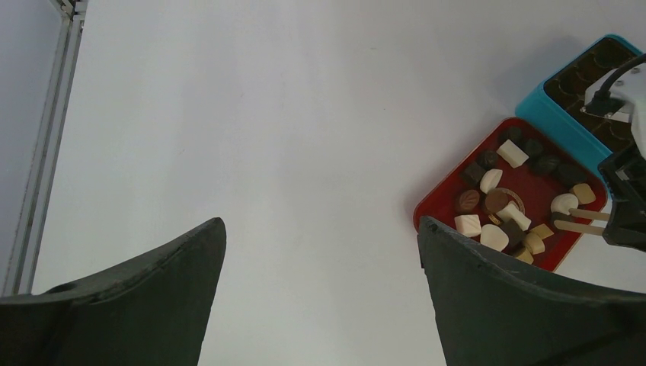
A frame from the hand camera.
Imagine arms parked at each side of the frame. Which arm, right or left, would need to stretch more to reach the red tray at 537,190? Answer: left
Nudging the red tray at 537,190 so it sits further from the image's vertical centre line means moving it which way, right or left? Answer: right
